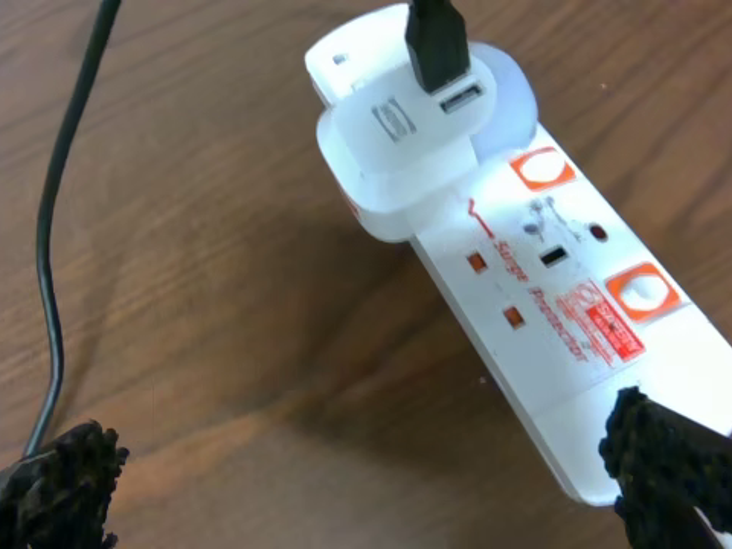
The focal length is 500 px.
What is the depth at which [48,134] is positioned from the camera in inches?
10.40

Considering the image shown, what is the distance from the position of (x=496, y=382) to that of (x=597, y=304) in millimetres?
45

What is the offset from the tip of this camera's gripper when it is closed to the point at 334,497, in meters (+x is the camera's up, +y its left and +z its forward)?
(-0.045, 0.006, 0.081)

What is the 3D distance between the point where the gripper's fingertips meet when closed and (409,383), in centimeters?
9.4

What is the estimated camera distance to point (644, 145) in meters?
0.205

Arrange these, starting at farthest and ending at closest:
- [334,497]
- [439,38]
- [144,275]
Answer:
[144,275]
[334,497]
[439,38]

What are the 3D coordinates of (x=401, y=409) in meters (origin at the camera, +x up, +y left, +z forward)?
(-0.050, -0.013, 0.183)

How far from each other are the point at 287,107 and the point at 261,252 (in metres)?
0.077

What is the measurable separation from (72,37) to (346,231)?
22.5cm

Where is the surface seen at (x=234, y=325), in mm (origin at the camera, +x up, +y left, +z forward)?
(-21, 56, 206)

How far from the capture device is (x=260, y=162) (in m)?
0.233

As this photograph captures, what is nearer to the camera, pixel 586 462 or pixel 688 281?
pixel 586 462

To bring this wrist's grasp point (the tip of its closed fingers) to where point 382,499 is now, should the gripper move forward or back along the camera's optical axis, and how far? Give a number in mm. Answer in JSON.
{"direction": "forward", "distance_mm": 79}

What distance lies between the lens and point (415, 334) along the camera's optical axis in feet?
0.631

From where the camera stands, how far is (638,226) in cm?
19.3

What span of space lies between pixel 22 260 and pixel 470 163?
221mm

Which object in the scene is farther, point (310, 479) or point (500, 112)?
point (310, 479)

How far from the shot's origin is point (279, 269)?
0.694 ft

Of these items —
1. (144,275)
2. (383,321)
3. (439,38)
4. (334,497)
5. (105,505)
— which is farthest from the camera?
(144,275)

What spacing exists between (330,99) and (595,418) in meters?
0.150

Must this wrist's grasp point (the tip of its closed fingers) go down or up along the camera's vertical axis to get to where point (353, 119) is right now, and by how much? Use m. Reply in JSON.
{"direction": "up", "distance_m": 0.084}

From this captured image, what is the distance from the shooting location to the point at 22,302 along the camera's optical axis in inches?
8.97

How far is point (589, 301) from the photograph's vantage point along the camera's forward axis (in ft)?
0.528

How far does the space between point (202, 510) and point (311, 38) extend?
226 mm

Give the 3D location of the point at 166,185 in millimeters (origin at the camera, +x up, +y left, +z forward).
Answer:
(44, 98, 238)

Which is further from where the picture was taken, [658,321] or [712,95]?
[712,95]

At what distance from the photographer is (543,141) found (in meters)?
0.190
